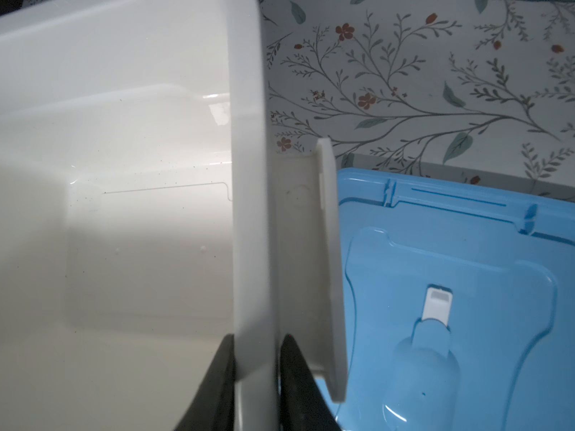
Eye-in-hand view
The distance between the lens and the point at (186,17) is 0.098 meters.
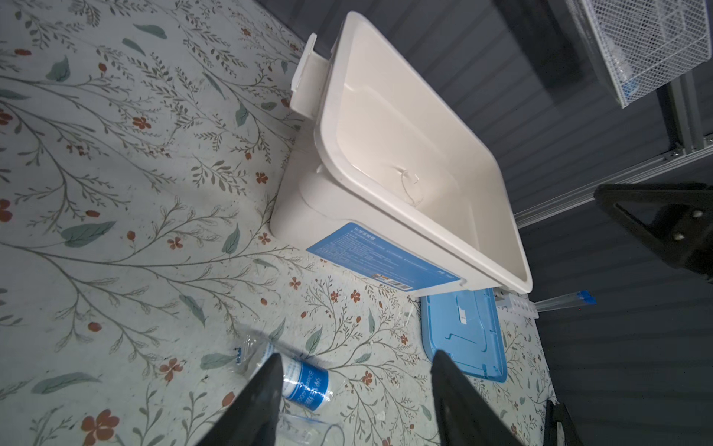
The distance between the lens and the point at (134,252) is 0.220 meters.
